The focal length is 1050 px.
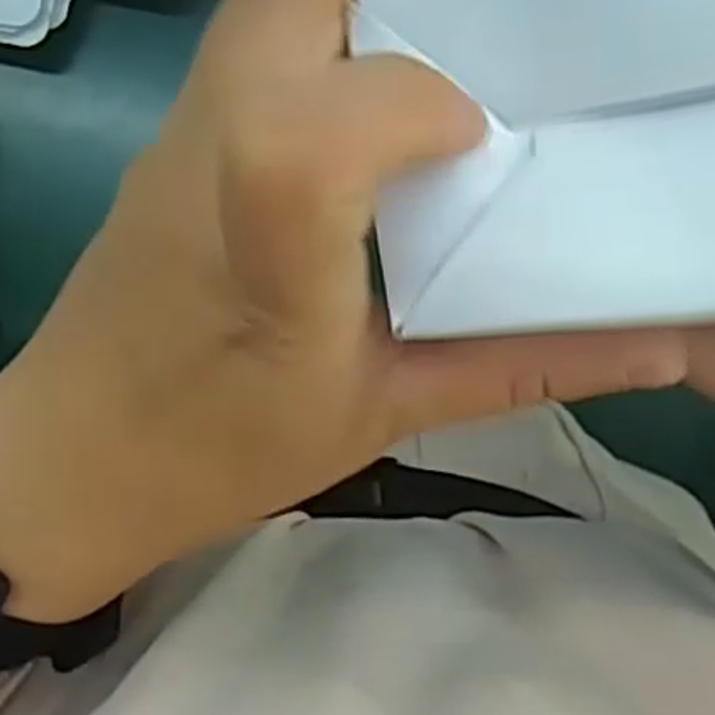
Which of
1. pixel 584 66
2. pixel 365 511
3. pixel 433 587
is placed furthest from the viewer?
pixel 365 511

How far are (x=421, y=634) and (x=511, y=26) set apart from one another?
0.440ft

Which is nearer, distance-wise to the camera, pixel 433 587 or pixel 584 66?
pixel 584 66

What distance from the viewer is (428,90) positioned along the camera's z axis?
14.5 centimetres

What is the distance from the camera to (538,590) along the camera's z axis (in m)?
0.263

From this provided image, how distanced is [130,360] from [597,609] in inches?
5.20

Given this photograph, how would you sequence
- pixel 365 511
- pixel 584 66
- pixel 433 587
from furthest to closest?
pixel 365 511 → pixel 433 587 → pixel 584 66

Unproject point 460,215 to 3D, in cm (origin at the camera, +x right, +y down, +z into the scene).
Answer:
(1.5, -2.2, 16.1)

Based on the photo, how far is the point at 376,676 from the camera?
21.2 centimetres

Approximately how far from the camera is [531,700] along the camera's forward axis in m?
0.218

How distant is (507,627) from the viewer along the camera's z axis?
0.803 feet

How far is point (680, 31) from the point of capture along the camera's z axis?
0.147 meters

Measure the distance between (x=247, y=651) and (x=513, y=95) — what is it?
12.5cm

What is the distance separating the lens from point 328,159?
13.3 cm

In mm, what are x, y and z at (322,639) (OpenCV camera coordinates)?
(-8, 57, 224)

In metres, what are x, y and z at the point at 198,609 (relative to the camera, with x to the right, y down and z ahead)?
(-0.036, 0.055, 0.239)

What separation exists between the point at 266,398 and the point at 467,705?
0.257ft

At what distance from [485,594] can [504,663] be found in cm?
3.0

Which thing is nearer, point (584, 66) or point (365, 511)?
point (584, 66)

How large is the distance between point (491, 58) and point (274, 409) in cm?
6.6

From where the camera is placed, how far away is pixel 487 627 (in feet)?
0.797

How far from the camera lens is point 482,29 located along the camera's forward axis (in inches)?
6.17
